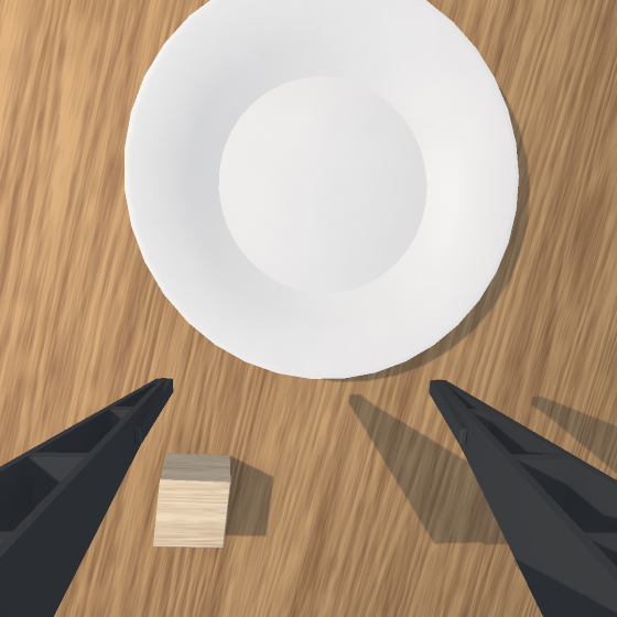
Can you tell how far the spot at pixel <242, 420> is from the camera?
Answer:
Looks like 27.1 cm.
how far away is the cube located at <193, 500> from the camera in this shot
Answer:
Around 23.7 cm.
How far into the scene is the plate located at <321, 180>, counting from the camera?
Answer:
That's 26.0 cm.
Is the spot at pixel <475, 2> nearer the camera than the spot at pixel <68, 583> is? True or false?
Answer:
false
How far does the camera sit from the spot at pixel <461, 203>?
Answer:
26.7 cm.
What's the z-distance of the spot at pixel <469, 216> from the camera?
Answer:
26.6 cm from the camera.
